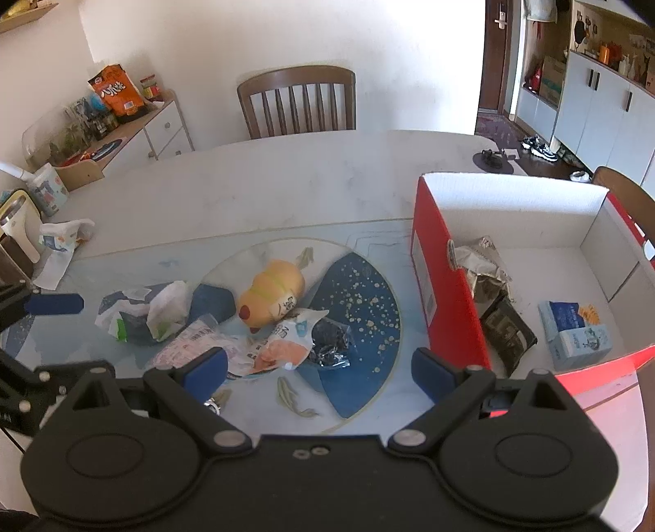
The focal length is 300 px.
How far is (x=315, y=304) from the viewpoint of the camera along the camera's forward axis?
321 mm

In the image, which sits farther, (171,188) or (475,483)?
(171,188)

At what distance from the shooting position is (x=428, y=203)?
0.251m

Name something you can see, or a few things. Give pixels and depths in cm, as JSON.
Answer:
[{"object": "yellow toy", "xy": [272, 297], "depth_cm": 27.9}, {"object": "red box", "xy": [446, 287], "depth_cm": 22.1}, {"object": "desk", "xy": [246, 197], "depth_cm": 45.8}]

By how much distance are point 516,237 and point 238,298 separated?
344 mm

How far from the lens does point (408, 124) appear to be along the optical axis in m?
1.145

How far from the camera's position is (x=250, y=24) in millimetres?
804

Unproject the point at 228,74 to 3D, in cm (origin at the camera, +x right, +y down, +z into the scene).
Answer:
(-36.6, -80.7, 96.4)

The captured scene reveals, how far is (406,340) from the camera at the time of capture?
282 millimetres

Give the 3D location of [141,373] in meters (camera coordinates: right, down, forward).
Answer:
(-0.198, 0.103, 0.283)

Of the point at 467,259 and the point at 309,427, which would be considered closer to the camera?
the point at 309,427

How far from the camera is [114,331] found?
0.935 ft

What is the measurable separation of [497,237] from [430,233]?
131 millimetres

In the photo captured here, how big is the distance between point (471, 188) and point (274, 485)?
1.017 feet

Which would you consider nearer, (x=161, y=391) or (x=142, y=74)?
(x=161, y=391)

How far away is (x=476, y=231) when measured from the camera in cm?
31.7

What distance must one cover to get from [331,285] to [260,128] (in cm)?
103.9

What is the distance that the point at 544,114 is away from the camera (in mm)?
1771
